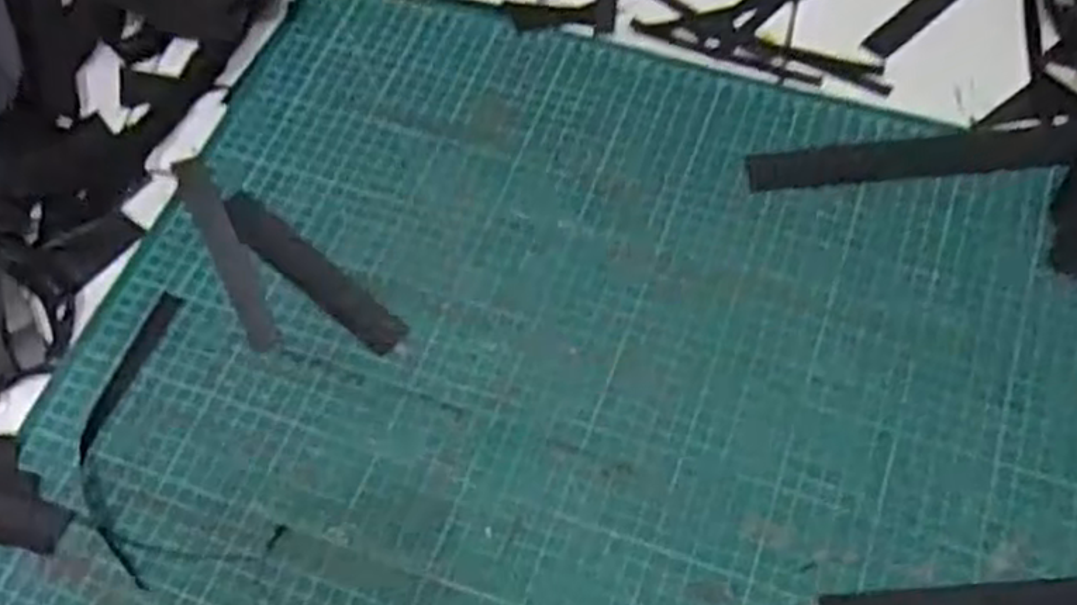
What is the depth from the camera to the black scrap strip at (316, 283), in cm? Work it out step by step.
Edges: (225, 200), (397, 347)
True size across the line of sight ≈ 13.0 cm
Size in the image = √((397 − 225)² + (347 − 200)²) = 226 px
Focal length ≈ 960 px
Depth = focal length × true size / size in the image = 960 × 13.0 / 226 = 55.2 cm
